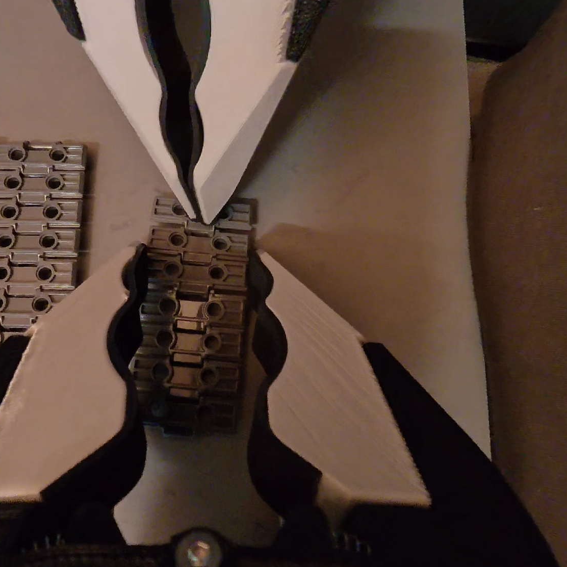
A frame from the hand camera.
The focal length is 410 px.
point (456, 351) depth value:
165 millimeters.
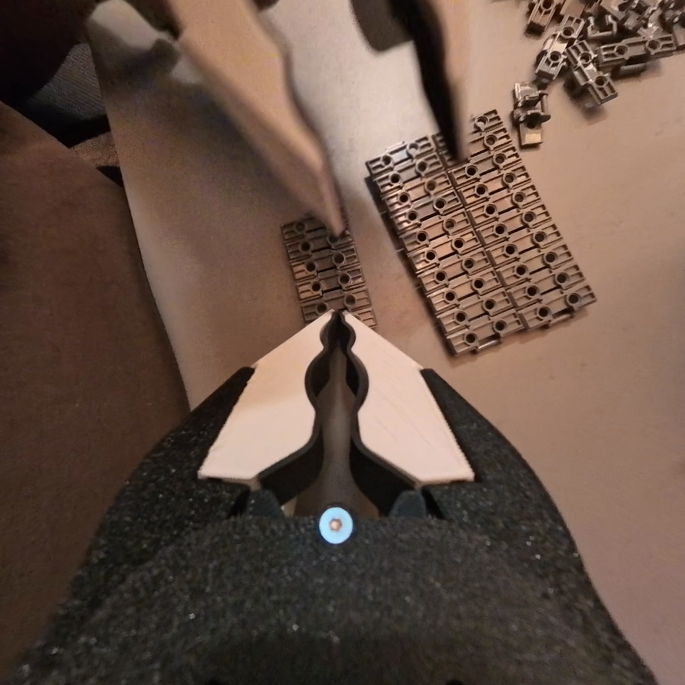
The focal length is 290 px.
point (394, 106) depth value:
172 millimeters.
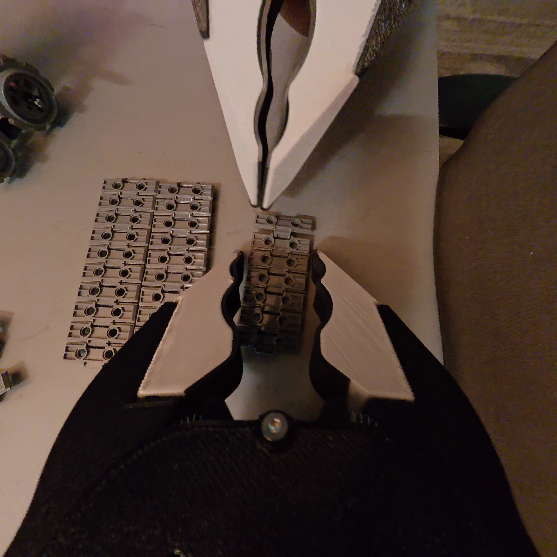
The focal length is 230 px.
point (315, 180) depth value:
167 millimeters.
